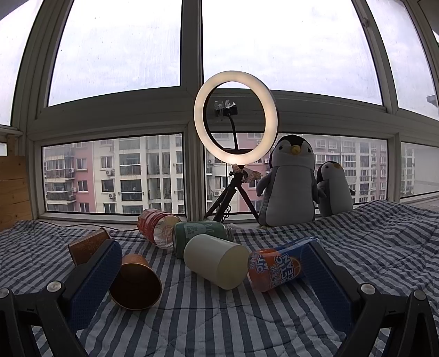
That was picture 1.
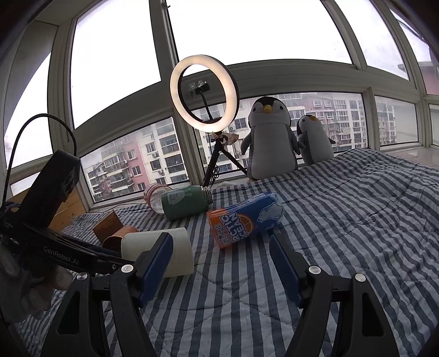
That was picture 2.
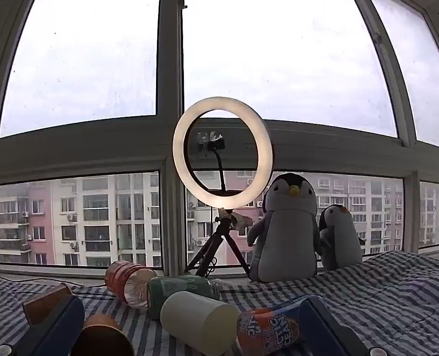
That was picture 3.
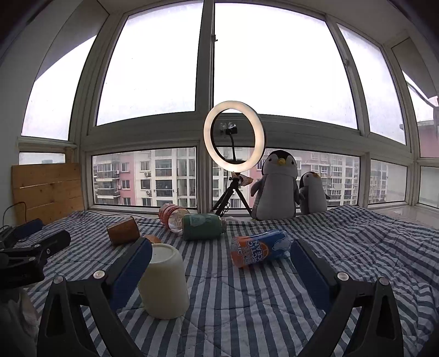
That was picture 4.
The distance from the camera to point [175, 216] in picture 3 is 69.6 centimeters.
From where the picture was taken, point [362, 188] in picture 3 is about 83.2 centimeters away.
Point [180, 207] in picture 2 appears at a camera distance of 40.7 centimeters.
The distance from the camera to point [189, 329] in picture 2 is 14.3 centimeters.
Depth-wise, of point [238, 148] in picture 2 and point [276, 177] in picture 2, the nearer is point [276, 177] in picture 2.
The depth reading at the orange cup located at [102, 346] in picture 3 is 23.7 centimeters.
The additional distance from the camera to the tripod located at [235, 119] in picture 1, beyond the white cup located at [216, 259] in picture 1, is 35.3 centimeters.
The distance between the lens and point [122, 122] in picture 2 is 59.6 centimeters.
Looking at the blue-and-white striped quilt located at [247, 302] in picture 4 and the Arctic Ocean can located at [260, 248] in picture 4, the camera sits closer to the blue-and-white striped quilt.
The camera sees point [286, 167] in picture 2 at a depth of 53.5 centimeters.
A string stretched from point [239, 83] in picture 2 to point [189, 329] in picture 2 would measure 67.3 centimeters.
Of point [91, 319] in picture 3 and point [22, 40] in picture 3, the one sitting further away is point [22, 40] in picture 3.
